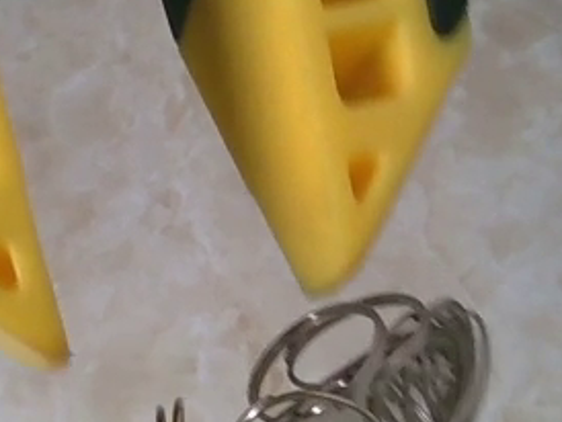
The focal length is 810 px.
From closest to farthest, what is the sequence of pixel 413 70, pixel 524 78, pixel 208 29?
pixel 413 70
pixel 208 29
pixel 524 78

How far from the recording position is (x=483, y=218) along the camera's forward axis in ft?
1.528

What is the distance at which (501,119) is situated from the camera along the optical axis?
0.495 metres

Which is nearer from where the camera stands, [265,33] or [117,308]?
[265,33]

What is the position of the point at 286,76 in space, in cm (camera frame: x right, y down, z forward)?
(0.0, -1.8, 10.9)

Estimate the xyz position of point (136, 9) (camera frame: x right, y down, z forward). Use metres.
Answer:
(-0.105, -0.146, 0.576)

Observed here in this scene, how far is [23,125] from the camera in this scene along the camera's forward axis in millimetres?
537

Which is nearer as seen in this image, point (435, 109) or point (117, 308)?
point (435, 109)

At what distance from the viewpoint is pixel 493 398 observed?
417mm

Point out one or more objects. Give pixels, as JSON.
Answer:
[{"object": "loose rings", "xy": [384, 371]}]

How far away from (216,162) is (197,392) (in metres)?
0.146

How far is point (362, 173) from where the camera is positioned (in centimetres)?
10.7

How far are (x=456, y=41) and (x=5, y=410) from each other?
0.398 meters

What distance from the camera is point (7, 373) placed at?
45.0 centimetres

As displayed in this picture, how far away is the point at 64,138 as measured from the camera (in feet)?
1.728

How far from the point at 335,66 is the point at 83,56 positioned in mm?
481

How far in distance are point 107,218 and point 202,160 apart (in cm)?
6.9

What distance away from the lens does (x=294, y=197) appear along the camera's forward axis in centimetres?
11.5
